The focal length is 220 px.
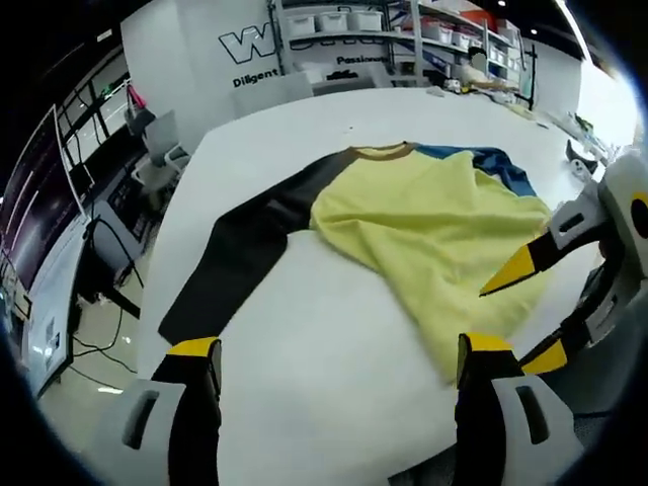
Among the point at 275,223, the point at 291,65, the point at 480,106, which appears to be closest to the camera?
the point at 275,223

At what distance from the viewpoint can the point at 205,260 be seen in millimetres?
252

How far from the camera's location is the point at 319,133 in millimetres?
496

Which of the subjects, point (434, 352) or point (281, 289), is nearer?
point (434, 352)

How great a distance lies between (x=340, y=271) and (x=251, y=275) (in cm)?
10.0

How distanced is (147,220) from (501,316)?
2543 millimetres

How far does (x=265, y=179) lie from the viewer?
37.3cm

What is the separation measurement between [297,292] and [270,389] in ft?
0.33

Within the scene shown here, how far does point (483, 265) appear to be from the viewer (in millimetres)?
195

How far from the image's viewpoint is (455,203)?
261mm

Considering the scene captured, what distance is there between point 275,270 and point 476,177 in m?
0.34

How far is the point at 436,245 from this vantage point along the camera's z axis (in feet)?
0.73

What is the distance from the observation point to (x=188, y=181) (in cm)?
45.0

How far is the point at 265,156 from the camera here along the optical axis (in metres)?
0.45

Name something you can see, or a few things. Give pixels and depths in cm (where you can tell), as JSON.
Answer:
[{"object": "white wall", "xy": [203, 51]}, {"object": "white counter", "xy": [304, 334], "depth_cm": 18.3}]

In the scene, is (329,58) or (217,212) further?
(329,58)

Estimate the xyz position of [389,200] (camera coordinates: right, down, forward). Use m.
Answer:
(0.082, -0.058, 0.281)

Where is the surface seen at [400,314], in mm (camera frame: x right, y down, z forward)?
(66, 66, 183)
